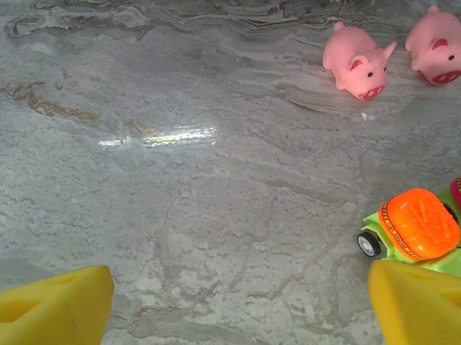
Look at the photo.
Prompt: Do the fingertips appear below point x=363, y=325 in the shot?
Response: No.

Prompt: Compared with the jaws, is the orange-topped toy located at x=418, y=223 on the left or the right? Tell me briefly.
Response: Right, that's it.

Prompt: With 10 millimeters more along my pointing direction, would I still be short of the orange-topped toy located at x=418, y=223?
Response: yes

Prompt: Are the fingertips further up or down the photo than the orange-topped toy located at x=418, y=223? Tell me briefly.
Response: The fingertips are further down in the photo.

